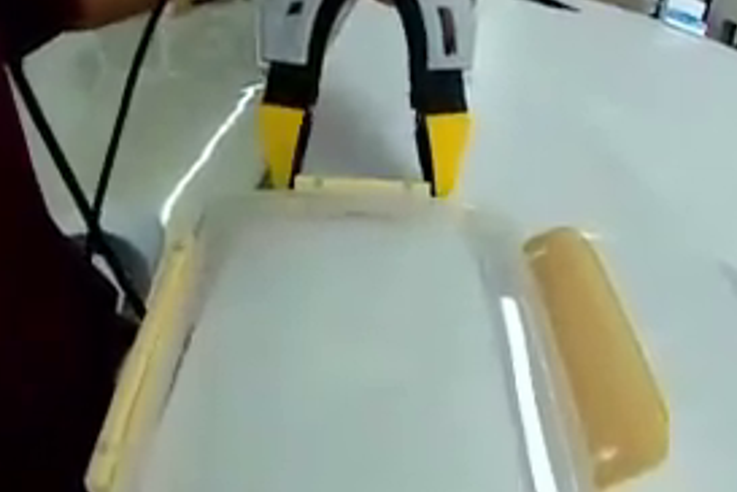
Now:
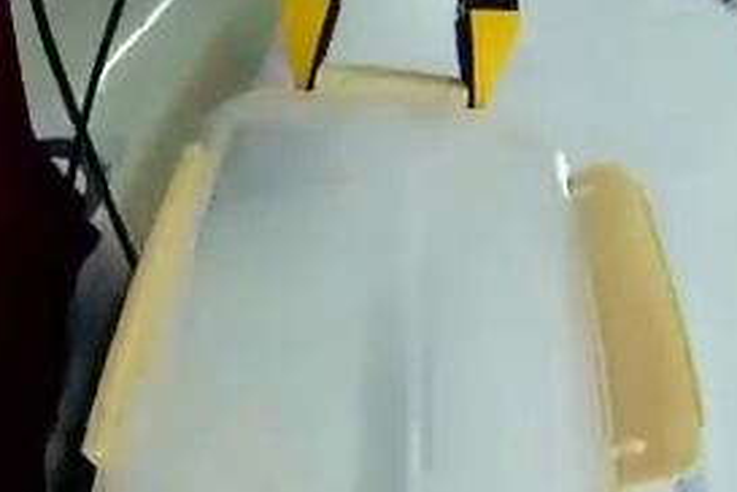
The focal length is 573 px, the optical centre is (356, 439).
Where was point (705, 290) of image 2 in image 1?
out of view
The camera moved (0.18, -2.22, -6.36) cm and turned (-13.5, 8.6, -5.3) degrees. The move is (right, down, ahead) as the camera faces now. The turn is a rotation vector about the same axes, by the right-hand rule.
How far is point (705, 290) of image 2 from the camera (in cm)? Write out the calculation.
Same point in image 1: out of view, so can't triangulate
Depth ≈ 33.5 cm
